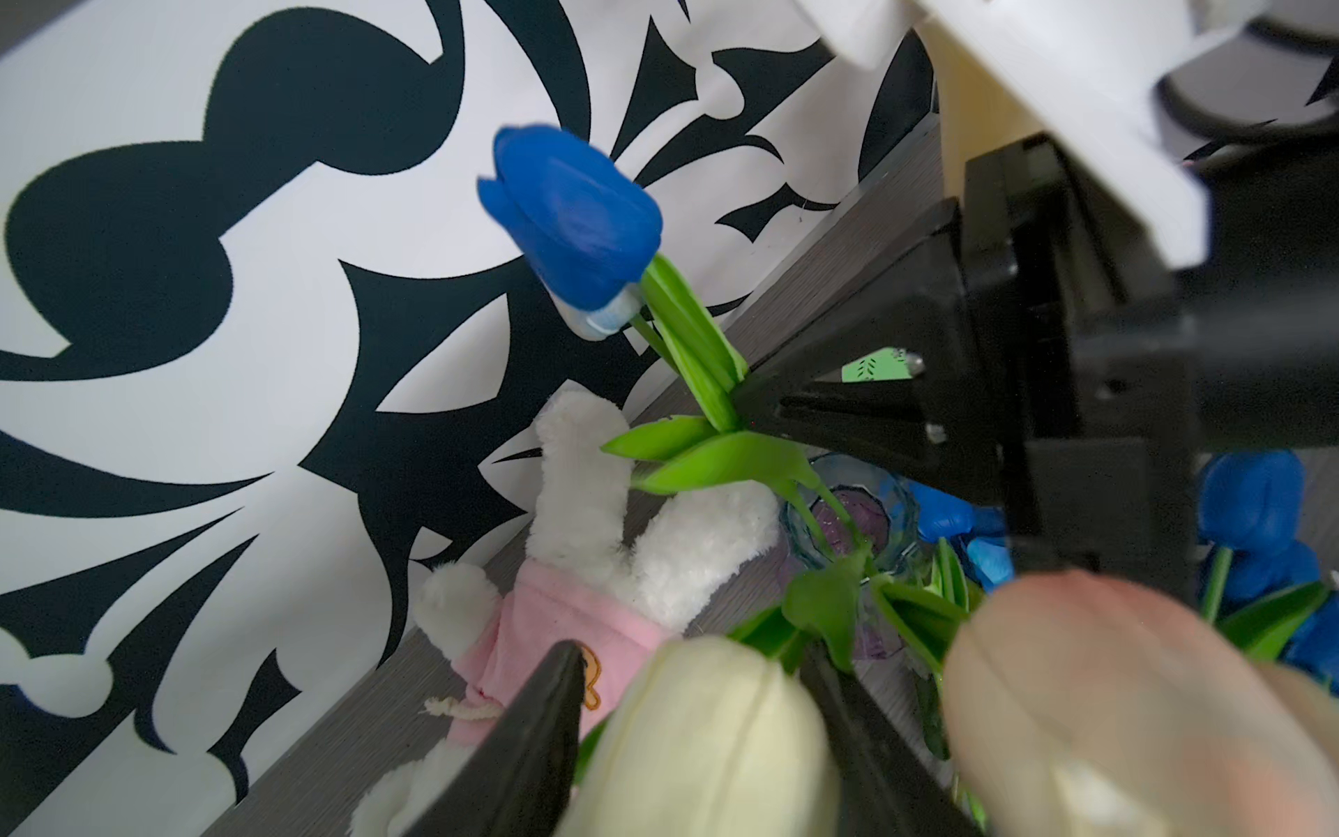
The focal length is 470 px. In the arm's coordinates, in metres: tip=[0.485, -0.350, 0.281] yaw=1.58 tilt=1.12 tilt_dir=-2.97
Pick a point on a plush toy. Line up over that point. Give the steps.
Plush toy: at (597, 594)
Where the gripper would land: (682, 667)
Gap right in the picture ~ -0.114 m
Gap up in the picture ~ 0.066 m
Picture right, in the arm's axes = (cos(yaw), sin(yaw)) = (cos(1.58), sin(1.58)) = (-0.009, 1.000)
Picture up, in the arm's axes = (-sin(yaw), cos(yaw)) = (-1.000, -0.009)
Move = gap right * picture right + gap up * picture up = -0.114 * (-0.009, 1.000) + 0.066 * (-1.000, -0.009) = (-0.065, -0.115) m
Target = tip + move = (0.485, -0.350) + (-0.065, -0.115) = (0.420, -0.465) m
Distance to move = sqrt((-0.065)**2 + (-0.115)**2) = 0.132 m
Lined up to begin with (within 0.02 m)? 0.132 >= 0.02, so no
